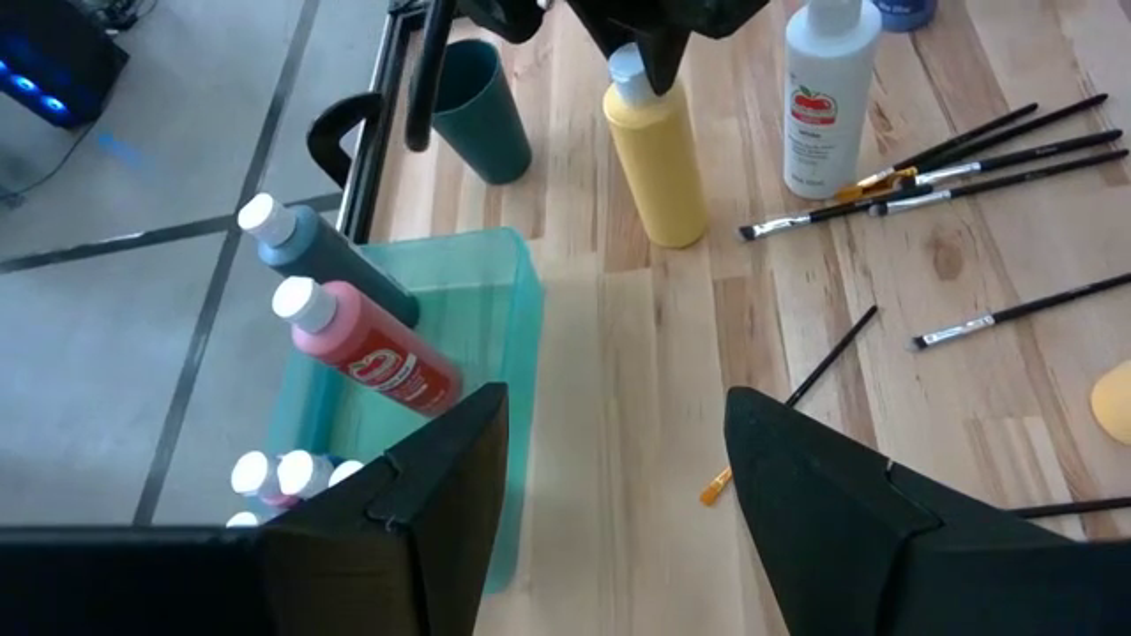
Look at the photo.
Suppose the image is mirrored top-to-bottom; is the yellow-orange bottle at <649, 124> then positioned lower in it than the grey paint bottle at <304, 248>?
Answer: Yes.
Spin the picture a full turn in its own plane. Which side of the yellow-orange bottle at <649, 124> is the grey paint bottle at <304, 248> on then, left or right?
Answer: Left.
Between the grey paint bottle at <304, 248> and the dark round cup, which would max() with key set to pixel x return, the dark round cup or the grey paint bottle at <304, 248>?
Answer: The dark round cup.
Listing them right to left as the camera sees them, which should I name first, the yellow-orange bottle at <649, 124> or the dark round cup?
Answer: The yellow-orange bottle.
